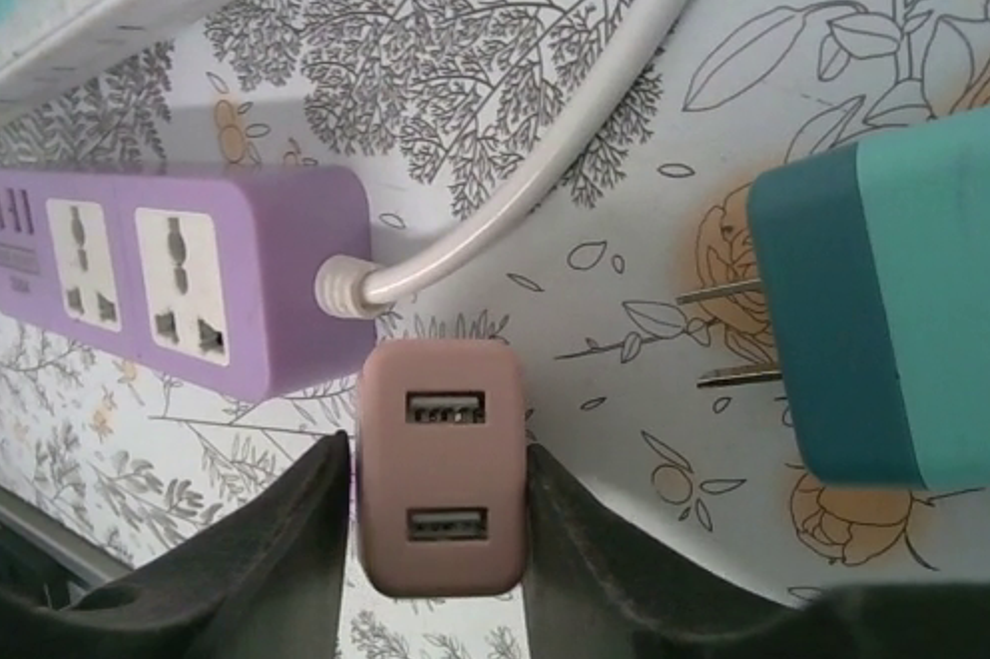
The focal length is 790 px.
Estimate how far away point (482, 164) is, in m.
0.152
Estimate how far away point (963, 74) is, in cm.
9.8
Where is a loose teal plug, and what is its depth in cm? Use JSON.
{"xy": [937, 314], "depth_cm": 8.3}
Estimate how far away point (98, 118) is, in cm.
24.7
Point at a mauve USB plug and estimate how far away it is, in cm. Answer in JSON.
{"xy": [438, 468], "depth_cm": 12.5}
